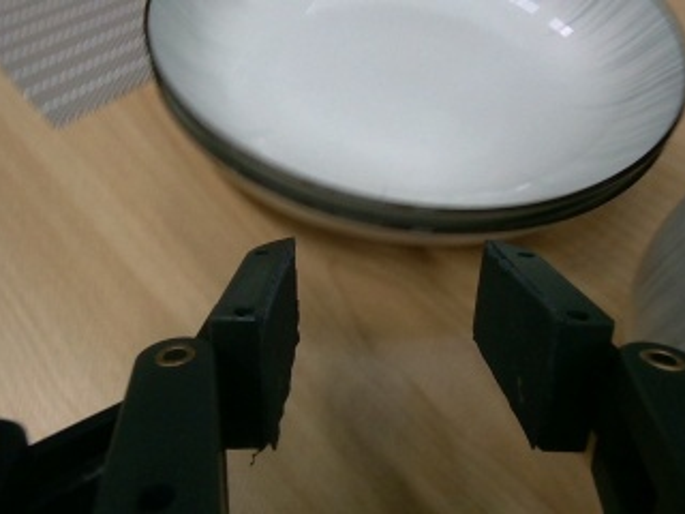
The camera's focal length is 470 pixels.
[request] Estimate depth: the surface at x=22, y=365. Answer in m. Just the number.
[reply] 0.13
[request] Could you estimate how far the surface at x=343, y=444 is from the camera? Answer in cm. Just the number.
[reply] 12
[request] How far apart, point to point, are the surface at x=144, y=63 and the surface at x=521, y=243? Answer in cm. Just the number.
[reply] 17
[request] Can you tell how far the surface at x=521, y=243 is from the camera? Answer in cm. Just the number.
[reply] 16
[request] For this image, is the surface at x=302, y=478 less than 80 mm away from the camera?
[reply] No.
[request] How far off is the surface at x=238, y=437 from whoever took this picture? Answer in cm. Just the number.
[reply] 7
